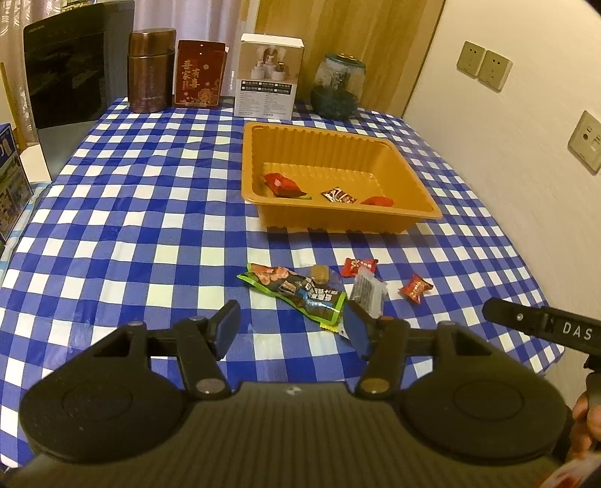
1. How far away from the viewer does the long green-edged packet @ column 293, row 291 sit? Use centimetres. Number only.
27.8
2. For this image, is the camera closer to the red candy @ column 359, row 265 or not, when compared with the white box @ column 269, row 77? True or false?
True.
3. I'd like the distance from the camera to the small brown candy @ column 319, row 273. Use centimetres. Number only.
31.2
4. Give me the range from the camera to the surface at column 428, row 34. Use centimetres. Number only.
58.9
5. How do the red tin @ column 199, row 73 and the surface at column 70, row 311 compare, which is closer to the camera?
surface at column 70, row 311
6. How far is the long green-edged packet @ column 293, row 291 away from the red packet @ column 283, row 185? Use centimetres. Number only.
16.6
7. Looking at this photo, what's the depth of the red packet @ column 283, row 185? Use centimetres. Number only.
38.5
